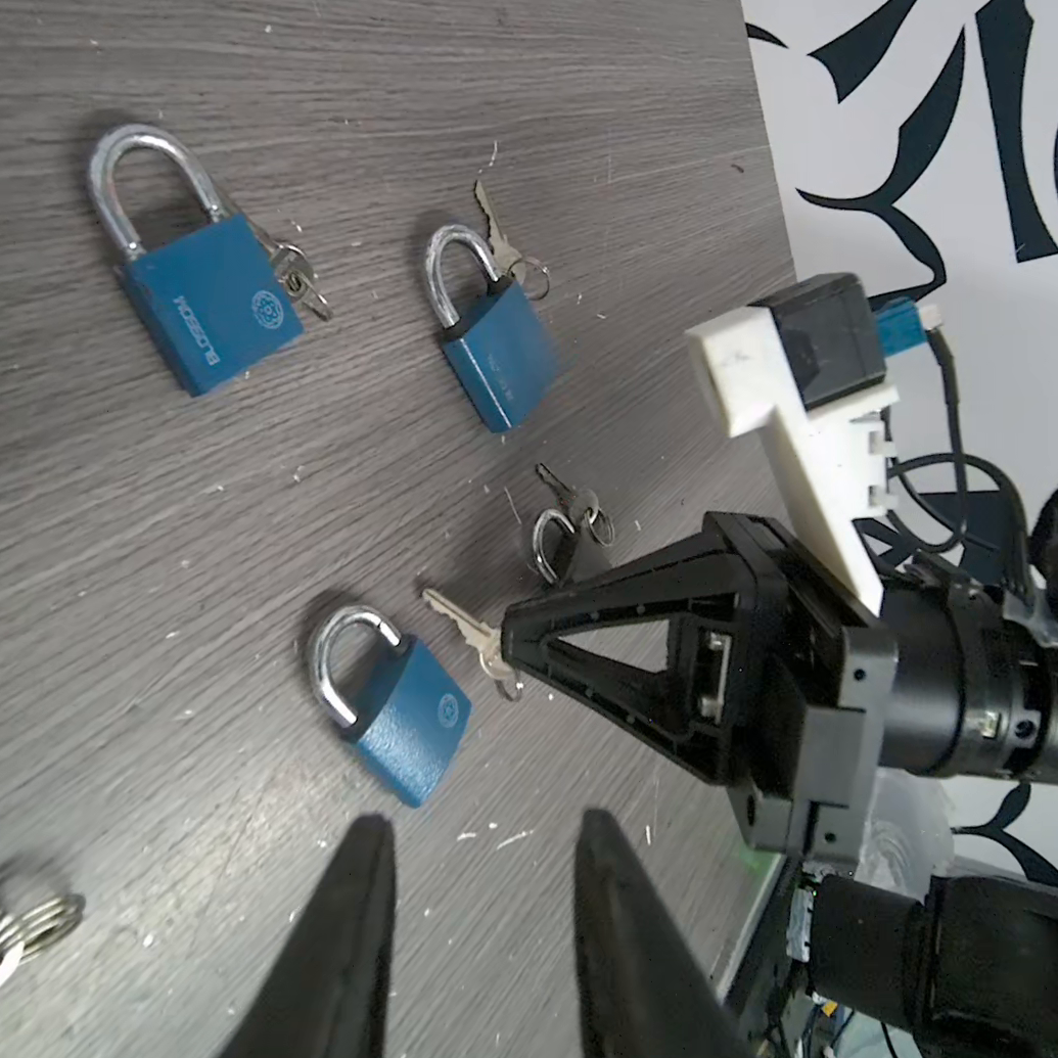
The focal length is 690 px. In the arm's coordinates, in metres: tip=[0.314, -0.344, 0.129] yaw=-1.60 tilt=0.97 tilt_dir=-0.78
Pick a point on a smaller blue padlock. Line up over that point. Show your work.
Smaller blue padlock: pixel (408, 714)
Spot straight below the gripper: (149, 743)
Gap right in the picture ≈ 0.073 m
Gap up in the picture ≈ 0.001 m
Picture right, in the arm's axes = (cos(yaw), sin(yaw)) = (cos(-1.60), sin(-1.60)) = (-0.029, -1.000)
Picture up, in the arm's axes = (-sin(yaw), cos(yaw)) = (1.000, -0.029)
Move = gap right × picture right + gap up × picture up = 0.073 × (-0.029, -1.000) + 0.001 × (1.000, -0.029) = (-0.001, -0.073) m
New position = tip + move = (0.314, -0.344) + (-0.001, -0.073) = (0.313, -0.417) m
Distance to move = √((-0.001)² + (-0.073)²) = 0.073 m
Lined up to begin with (within 0.02 m)? 0.073 ≥ 0.02, so no
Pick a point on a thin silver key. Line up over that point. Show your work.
Thin silver key: pixel (476, 629)
Spot straight below the gripper: (149, 743)
Gap right in the picture ≈ 0.115 m
Gap up in the picture ≈ 0.023 m
Picture right, in the arm's axes = (cos(yaw), sin(yaw)) = (cos(-1.60), sin(-1.60)) = (-0.029, -1.000)
Picture up, in the arm's axes = (-sin(yaw), cos(yaw)) = (1.000, -0.029)
Move = gap right × picture right + gap up × picture up = 0.115 × (-0.029, -1.000) + 0.023 × (1.000, -0.029) = (0.020, -0.116) m
New position = tip + move = (0.314, -0.344) + (0.020, -0.116) = (0.334, -0.460) m
Distance to move = √(0.020² + (-0.116)²) = 0.118 m
Lined up to begin with (within 0.02 m)? 0.118 ≥ 0.02, so no
